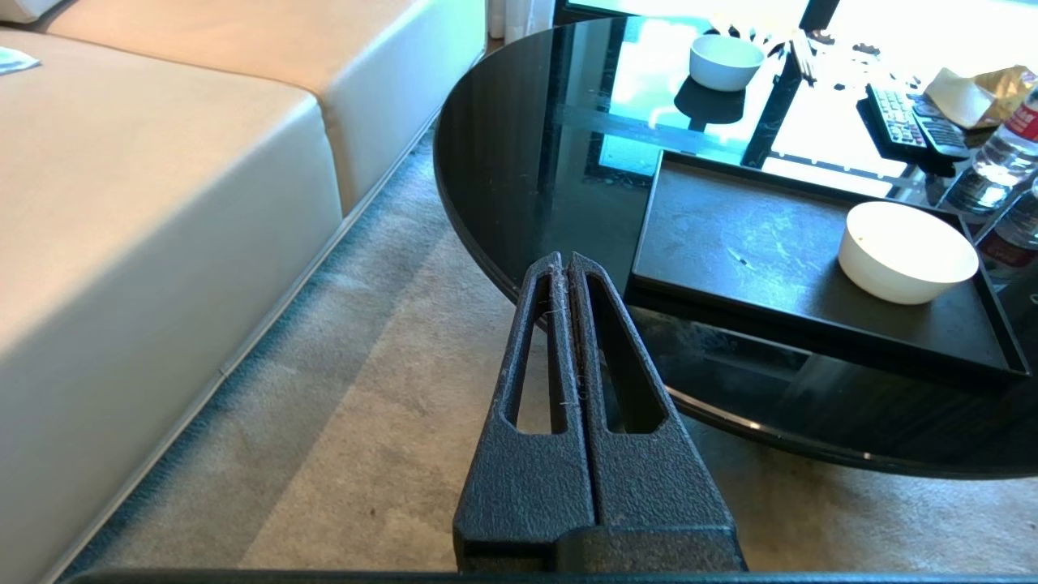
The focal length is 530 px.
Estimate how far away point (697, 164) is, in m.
0.667
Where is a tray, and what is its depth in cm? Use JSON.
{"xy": [736, 270], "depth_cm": 54.4}
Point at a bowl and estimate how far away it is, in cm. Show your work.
Location: (726, 57)
Endpoints: (689, 55), (756, 70)
Apparent size = √((756 - 689)² + (70 - 55)²) = 69 px
Real size ≈ 10.6 cm
Depth = focal length · real size / apparent size = 530 · 10.6 / 69 = 81.4 cm
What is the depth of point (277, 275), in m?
0.851
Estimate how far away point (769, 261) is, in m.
0.557
